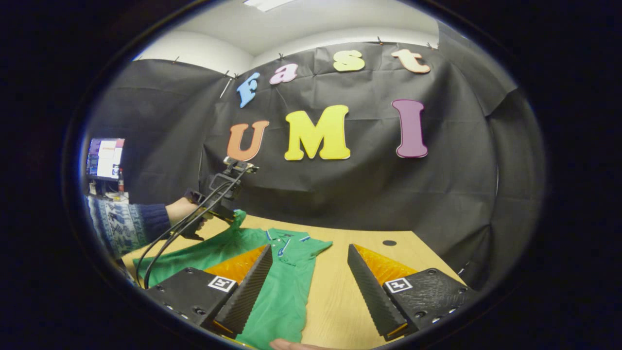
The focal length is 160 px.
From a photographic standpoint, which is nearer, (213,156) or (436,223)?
(436,223)

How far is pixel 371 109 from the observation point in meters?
0.64

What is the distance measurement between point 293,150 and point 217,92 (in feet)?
3.63

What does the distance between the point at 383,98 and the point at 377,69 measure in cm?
26.1

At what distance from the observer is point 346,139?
696 mm

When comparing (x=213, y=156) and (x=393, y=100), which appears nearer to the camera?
(x=393, y=100)

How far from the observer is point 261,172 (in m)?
0.85

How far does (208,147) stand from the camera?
3.188 ft

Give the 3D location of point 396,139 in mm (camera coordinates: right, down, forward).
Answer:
(370, -200, 596)

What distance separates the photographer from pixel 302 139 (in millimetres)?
786

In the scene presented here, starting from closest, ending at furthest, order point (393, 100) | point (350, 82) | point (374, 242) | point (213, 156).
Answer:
point (374, 242)
point (393, 100)
point (350, 82)
point (213, 156)

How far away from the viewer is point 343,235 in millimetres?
597

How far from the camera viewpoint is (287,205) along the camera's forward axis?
809mm

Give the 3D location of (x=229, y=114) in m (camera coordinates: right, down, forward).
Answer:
(-0.668, -0.584, 1.006)

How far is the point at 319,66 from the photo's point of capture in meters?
0.76

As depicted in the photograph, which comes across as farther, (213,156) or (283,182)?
(213,156)

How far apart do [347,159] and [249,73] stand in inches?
50.51

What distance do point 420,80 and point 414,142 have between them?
42.7cm

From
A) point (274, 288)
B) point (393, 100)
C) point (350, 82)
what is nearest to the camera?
point (274, 288)

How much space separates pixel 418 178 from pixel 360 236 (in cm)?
38.0

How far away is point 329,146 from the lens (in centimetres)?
72.9

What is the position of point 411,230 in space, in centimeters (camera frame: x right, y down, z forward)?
(46.6, 27.1, 58.9)

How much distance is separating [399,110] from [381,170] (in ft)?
1.11
